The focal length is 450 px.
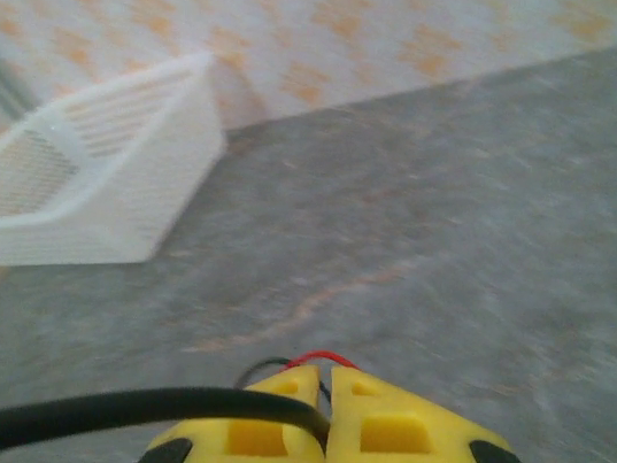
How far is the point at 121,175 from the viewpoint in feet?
1.249

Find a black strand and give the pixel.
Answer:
(131, 409)

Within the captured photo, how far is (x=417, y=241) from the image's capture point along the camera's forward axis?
32.0cm

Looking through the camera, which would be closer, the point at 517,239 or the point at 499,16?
the point at 517,239

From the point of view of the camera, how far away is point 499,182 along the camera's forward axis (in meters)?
0.327

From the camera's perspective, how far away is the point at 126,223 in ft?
1.341

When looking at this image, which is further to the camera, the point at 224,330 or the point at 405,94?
the point at 405,94

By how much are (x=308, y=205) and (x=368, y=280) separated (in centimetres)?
11.6

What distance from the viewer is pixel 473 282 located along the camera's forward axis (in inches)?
10.92

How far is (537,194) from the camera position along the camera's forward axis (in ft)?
0.993

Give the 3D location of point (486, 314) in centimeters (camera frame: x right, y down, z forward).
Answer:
(10.4, 4.8, 25.9)

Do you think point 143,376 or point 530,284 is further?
point 143,376

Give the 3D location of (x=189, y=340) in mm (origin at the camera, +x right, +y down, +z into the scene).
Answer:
(-91, 83, 349)

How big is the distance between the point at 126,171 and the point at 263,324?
18.0 cm

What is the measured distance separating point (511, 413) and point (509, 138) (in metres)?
0.223

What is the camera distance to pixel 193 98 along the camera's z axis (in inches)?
18.28

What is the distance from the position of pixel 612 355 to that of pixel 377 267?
0.493 feet

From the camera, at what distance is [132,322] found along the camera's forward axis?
394mm
